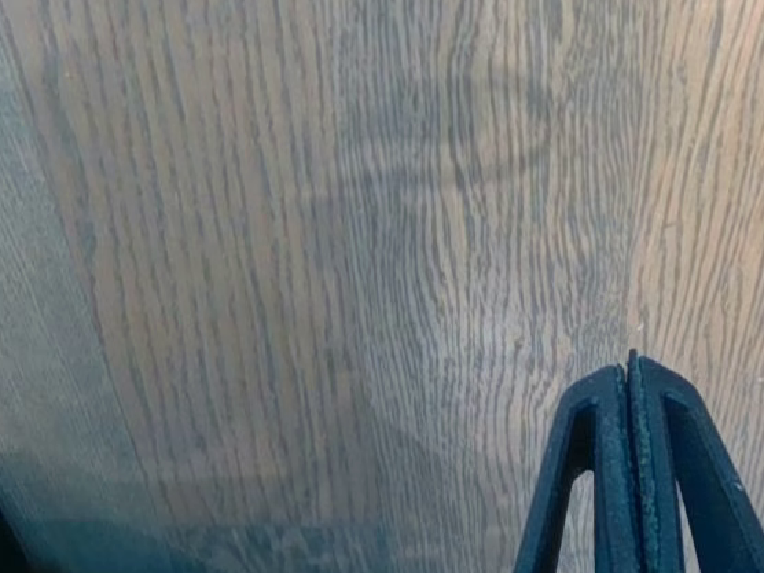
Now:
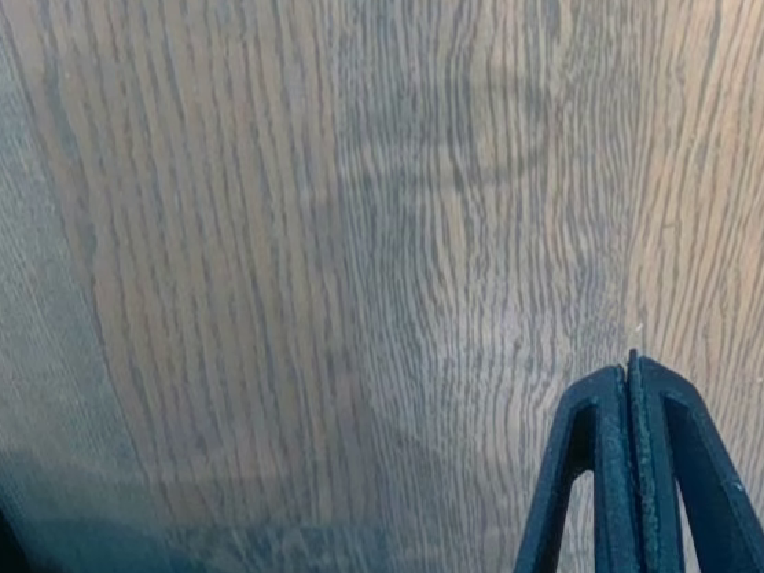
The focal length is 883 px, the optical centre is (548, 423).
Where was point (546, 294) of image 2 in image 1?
[547, 294]
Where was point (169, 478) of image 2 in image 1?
[169, 478]
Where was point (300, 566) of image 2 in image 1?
[300, 566]
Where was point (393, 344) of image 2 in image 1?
[394, 343]
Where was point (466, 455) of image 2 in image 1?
[467, 455]
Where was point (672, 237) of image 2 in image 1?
[674, 237]
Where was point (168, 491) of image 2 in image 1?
[168, 490]
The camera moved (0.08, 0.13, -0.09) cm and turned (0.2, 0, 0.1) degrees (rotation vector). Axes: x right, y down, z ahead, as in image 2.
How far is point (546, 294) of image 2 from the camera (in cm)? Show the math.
Same point in image 1: (547, 294)
Lens distortion: small
Without the rotation = (547, 294) rotated by (-0.2, 0, -0.1) degrees = (547, 297)
Shift in y = 297 - 294 = 3 px, too small to triangulate
Depth by eye ≈ 42.2 cm
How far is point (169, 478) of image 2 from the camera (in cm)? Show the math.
Same point in image 1: (169, 478)
Lens distortion: small
Without the rotation = (169, 478) rotated by (-0.2, 0, -0.1) degrees = (169, 482)
Shift in y = 482 - 478 = 4 px, too small to triangulate
Depth by eye ≈ 48.0 cm
